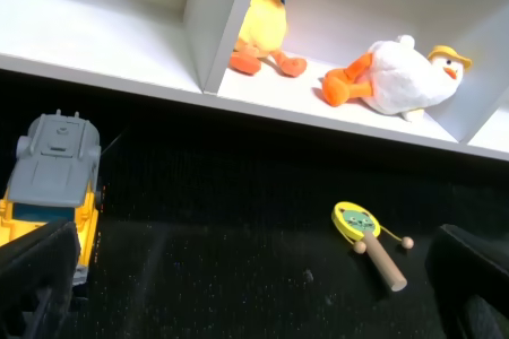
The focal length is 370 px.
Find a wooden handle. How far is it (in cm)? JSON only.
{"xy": [393, 276], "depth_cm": 31.0}
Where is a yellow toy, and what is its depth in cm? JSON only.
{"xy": [357, 225], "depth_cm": 35.6}
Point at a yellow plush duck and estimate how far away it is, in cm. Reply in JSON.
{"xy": [262, 33], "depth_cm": 37.2}
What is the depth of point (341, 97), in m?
0.373
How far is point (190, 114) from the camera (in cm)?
44.6
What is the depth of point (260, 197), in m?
0.367
